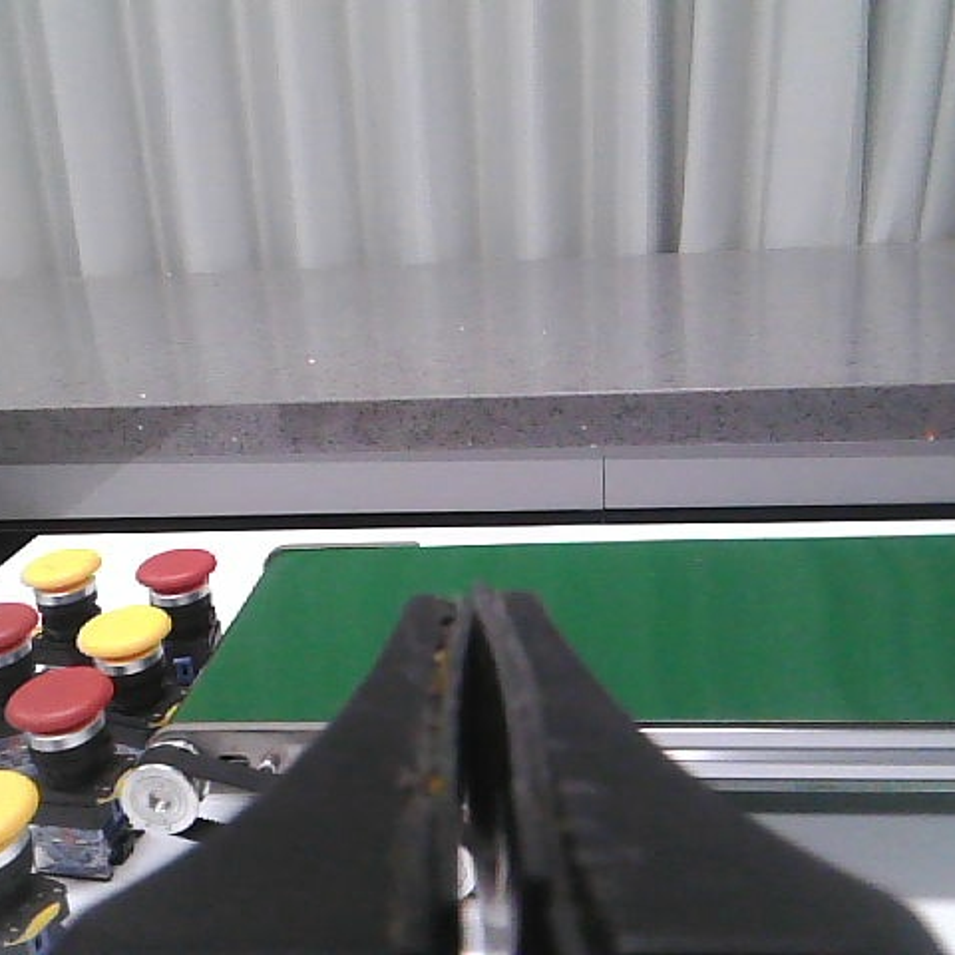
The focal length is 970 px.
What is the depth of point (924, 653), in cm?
37.3
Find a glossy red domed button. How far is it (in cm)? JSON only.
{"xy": [58, 701], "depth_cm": 37.1}
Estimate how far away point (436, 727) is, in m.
0.084
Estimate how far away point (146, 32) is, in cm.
108.0
